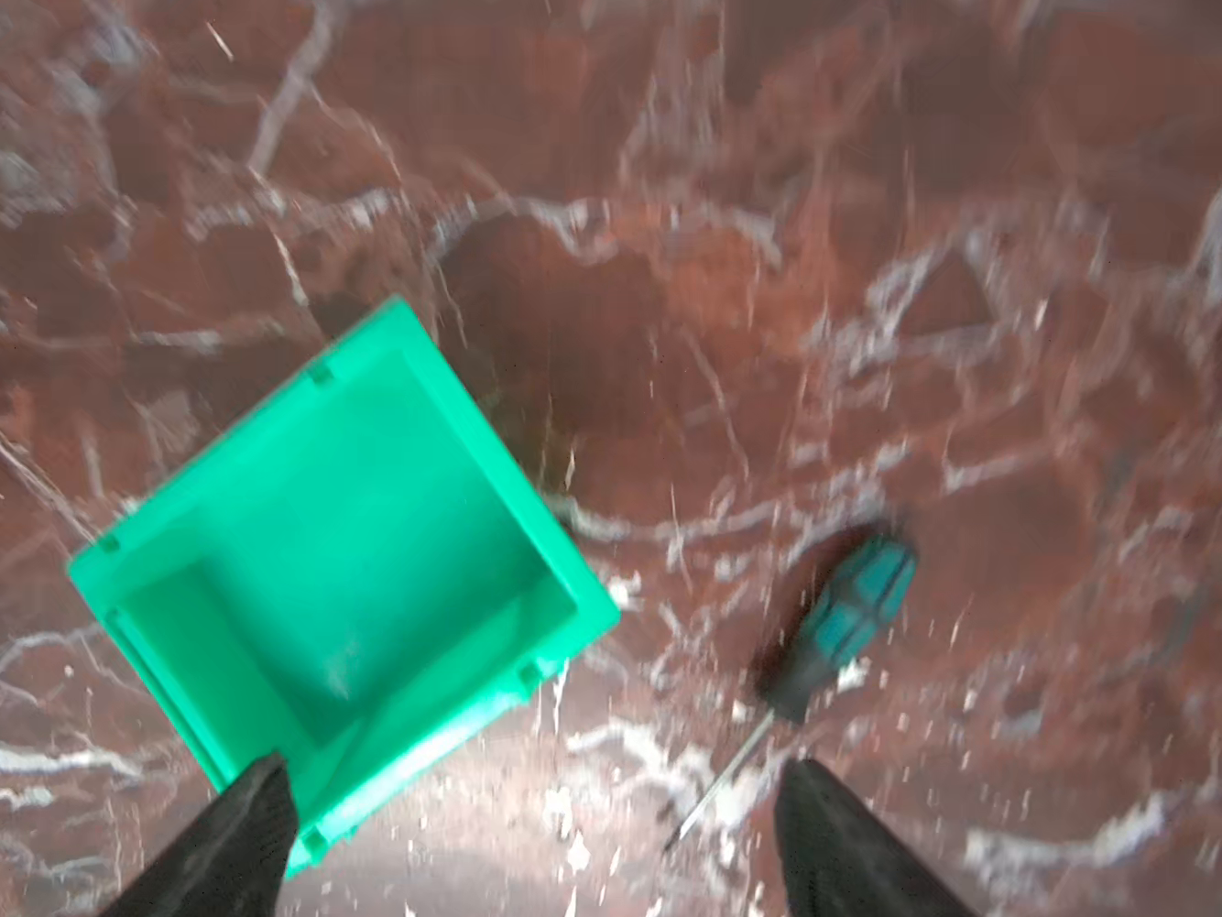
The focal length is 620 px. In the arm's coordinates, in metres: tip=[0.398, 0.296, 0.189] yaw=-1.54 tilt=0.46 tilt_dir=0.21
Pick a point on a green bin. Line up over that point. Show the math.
Green bin: pixel (344, 592)
Spot straight below the gripper: (559, 545)
Gap right in the picture ≈ -0.097 m
Gap up in the picture ≈ -0.020 m
Picture right, in the arm's axes = (cos(yaw), sin(yaw)) = (cos(-1.54), sin(-1.54)) = (0.031, -1.000)
Picture up, in the arm's axes = (-sin(yaw), cos(yaw)) = (1.000, 0.031)
Move = gap right · picture right + gap up · picture up = -0.097 · (0.031, -1.000) + (-0.020) · (1.000, 0.031) = (-0.023, 0.096) m
New position = tip + move = (0.398, 0.296) + (-0.023, 0.096) = (0.375, 0.392) m
Length of the move = √((-0.023)² + 0.096²) = 0.099 m
Lined up to begin with (within 0.02 m)? 0.099 ≥ 0.02, so no
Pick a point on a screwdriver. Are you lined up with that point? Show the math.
Screwdriver: pixel (864, 592)
Spot straight below the gripper: (559, 545)
Gap right in the picture ≈ 0.123 m
Gap up in the picture ≈ -0.013 m
Picture right, in the arm's axes = (cos(yaw), sin(yaw)) = (cos(-1.54), sin(-1.54)) = (0.031, -1.000)
Picture up, in the arm's axes = (-sin(yaw), cos(yaw)) = (1.000, 0.031)
Move = gap right · picture right + gap up · picture up = 0.123 · (0.031, -1.000) + (-0.013) · (1.000, 0.031) = (-0.009, -0.123) m
New position = tip + move = (0.398, 0.296) + (-0.009, -0.123) = (0.389, 0.173) m
Length of the move = √((-0.009)² + (-0.123)²) = 0.123 m
Lined up (within 0.02 m)? 0.123 ≥ 0.02, so no
